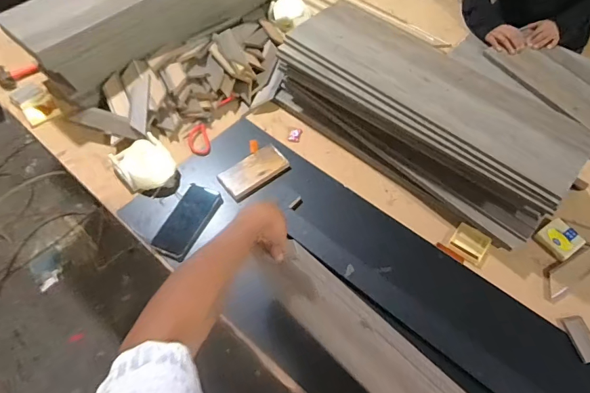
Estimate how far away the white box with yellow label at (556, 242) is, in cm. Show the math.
Endpoints: (544, 225), (574, 253)
True size: about 8.9 cm
Size in the image = sqrt((574 - 544)^2 + (253 - 225)^2) = 41 px
Focal length: about 390 px
Distance from the camera = focal length * true size / size in the image = 390 * 8.9 / 41 = 84.7 cm
